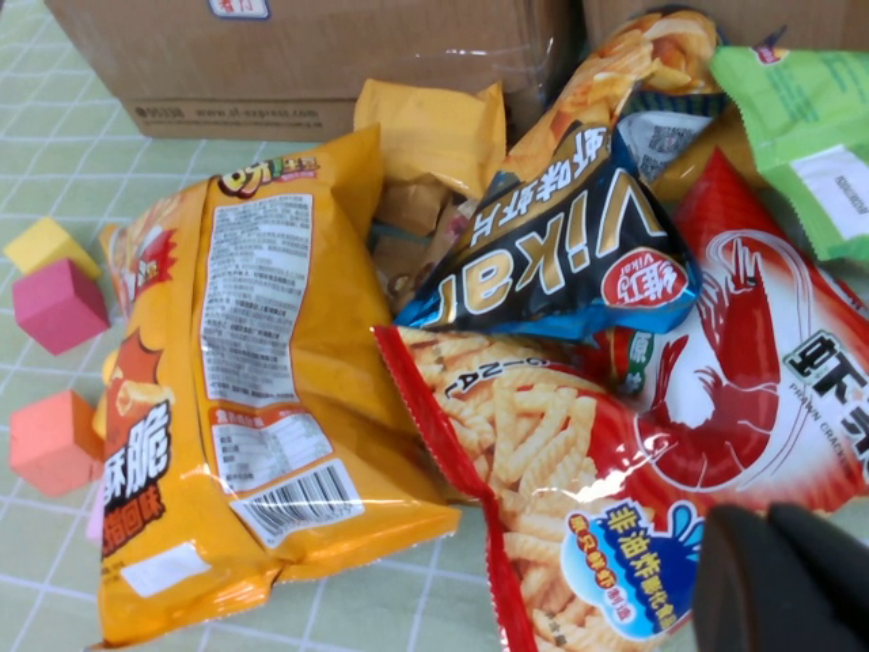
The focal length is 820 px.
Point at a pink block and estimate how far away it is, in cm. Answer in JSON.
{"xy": [59, 304], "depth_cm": 46.9}
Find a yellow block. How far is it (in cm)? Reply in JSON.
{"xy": [44, 243], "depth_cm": 49.2}
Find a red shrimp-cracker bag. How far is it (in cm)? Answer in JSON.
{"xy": [595, 482], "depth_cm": 29.4}
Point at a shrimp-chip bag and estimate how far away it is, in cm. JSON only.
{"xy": [264, 465], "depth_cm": 32.2}
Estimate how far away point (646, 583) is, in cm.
29.2
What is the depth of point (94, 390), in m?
0.471
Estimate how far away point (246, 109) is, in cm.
55.1
